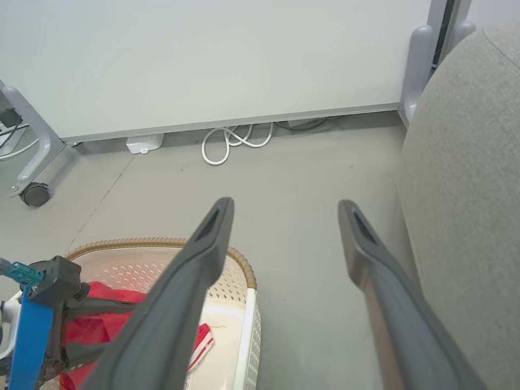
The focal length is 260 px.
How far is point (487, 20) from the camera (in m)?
0.48
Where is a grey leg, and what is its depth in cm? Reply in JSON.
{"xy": [45, 143], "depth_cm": 70.3}
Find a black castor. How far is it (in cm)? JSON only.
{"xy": [34, 193], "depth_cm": 64.8}
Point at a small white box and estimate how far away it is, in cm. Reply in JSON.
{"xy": [144, 144], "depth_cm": 74.7}
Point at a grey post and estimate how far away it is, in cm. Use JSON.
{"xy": [417, 65], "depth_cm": 54.6}
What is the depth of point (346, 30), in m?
0.51
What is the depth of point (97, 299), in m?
0.30
